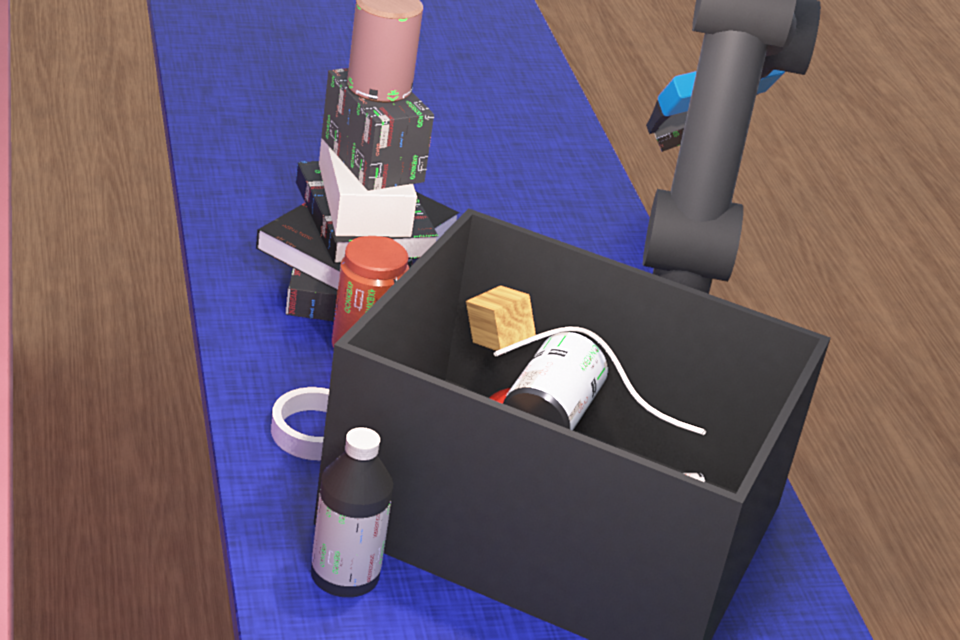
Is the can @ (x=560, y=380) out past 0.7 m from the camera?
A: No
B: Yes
B
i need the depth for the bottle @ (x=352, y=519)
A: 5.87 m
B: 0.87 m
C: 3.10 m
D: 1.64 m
D
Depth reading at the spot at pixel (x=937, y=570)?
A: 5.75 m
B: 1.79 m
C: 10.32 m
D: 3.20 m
D
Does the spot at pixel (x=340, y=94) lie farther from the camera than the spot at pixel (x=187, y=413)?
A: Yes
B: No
B
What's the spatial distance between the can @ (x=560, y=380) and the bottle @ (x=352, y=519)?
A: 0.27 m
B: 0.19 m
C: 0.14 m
A
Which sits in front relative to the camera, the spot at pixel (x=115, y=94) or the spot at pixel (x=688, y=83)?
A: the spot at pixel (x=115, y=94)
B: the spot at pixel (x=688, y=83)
B
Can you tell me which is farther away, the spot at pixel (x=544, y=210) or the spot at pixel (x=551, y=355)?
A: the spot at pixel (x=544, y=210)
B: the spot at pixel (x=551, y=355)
A
